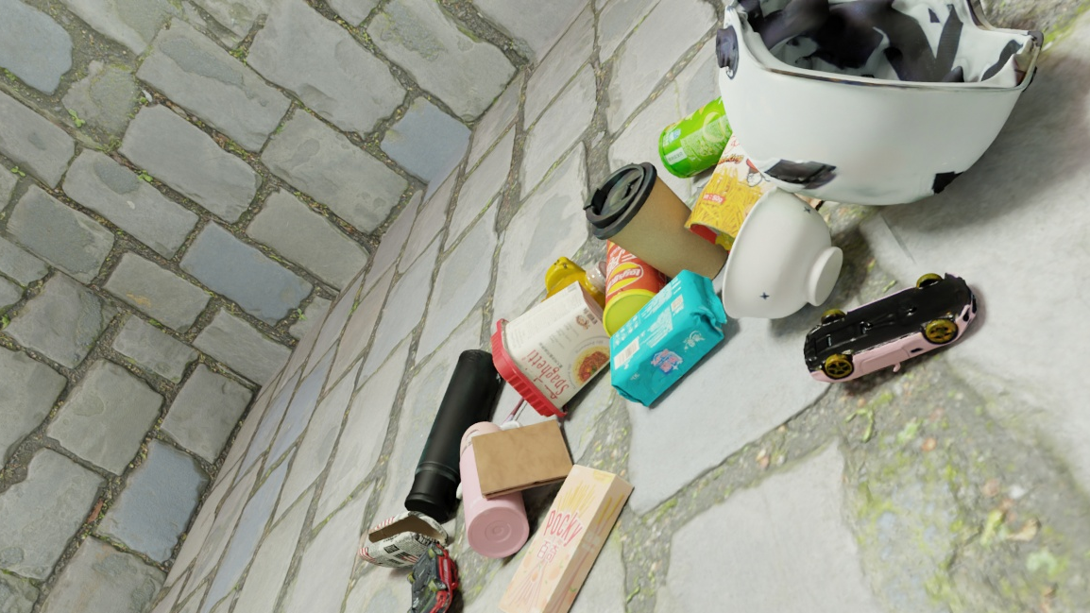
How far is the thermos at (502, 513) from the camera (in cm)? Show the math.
Edge pixels: (482, 421), (501, 558)
Physical span across the view ~ 15.6 cm
Span in pixels = sqrt((501 - 482)**2 + (558 - 421)**2) = 138 px
Focal length ~ 870 px
Distance = focal length * physical span / span in pixels = 870 * 15.6 / 138 = 98.3 cm
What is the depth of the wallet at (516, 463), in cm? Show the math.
Edge pixels: (476, 469), (569, 446)
Physical span across the view ~ 10.3 cm
Span in pixels = sqrt((569 - 476)**2 + (469 - 446)**2) = 96 px
Distance = focal length * physical span / span in pixels = 870 * 10.3 / 96 = 93.3 cm
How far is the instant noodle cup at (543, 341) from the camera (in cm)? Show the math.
Edge pixels: (511, 386), (596, 301)
Physical span across the view ~ 13.8 cm
Span in pixels = sqrt((596 - 511)**2 + (386 - 301)**2) = 120 px
Distance = focal length * physical span / span in pixels = 870 * 13.8 / 120 = 100.0 cm
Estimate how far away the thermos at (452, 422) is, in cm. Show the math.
Edge pixels: (489, 352), (425, 514)
Physical span across the view ~ 23.7 cm
Span in pixels = sqrt((489 - 425)**2 + (514 - 352)**2) = 174 px
Distance = focal length * physical span / span in pixels = 870 * 23.7 / 174 = 118.5 cm
